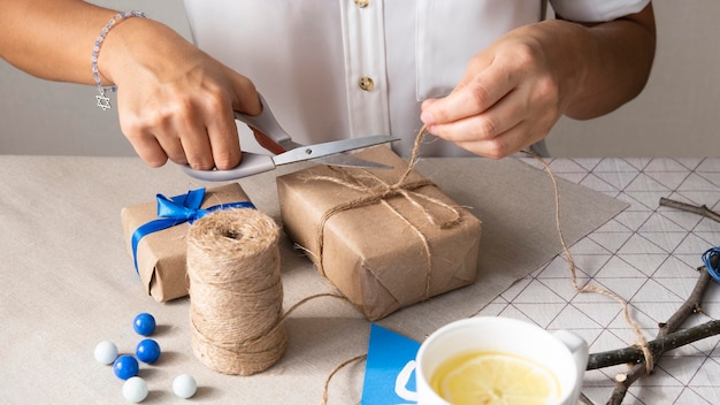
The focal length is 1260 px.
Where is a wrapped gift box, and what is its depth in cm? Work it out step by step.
Pixel: (381, 231)
Edges: (277, 188), (475, 273)
Size in pixels = √((475 − 277)² + (273 − 188)²) = 215 px
Actual size ≈ 18.4 cm
Depth = focal length × actual size / size in pixels = 1260 × 18.4 / 215 = 107.8 cm
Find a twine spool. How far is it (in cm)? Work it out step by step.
Pixel: (236, 291)
Edges: (230, 209), (240, 374)
Size in pixels = √((240 − 230)² + (374 − 209)²) = 165 px
Actual size ≈ 13.0 cm
Depth = focal length × actual size / size in pixels = 1260 × 13.0 / 165 = 99.3 cm
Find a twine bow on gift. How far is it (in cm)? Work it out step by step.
Pixel: (382, 197)
Edges: (308, 178), (461, 216)
Size in pixels = √((461 − 308)² + (216 − 178)²) = 158 px
Actual size ≈ 13.9 cm
Depth = focal length × actual size / size in pixels = 1260 × 13.9 / 158 = 110.8 cm
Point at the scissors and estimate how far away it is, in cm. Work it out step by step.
Pixel: (288, 150)
Edges: (182, 166), (398, 138)
Size in pixels = √((398 − 182)² + (166 − 138)²) = 218 px
Actual size ≈ 19.2 cm
Depth = focal length × actual size / size in pixels = 1260 × 19.2 / 218 = 111.0 cm
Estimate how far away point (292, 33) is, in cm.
133.5
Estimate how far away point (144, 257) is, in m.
1.077
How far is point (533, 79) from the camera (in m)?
1.054
